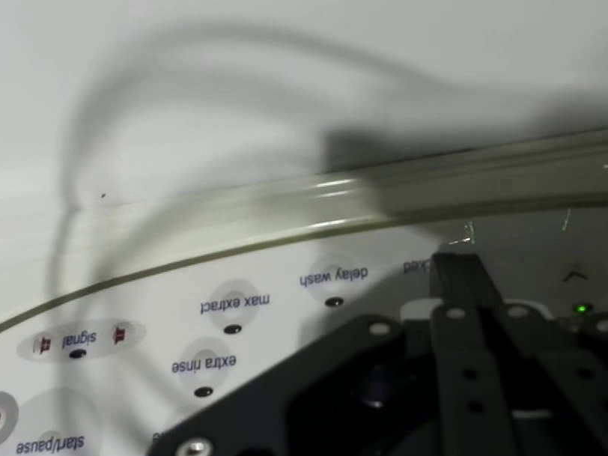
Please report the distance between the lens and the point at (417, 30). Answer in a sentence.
I'd say 17.2 cm.
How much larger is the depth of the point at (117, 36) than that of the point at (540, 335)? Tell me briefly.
Something like 6.8 cm.
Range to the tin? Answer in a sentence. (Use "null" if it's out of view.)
null
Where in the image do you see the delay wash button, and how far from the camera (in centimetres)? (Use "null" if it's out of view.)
(334, 275), 19.1 cm
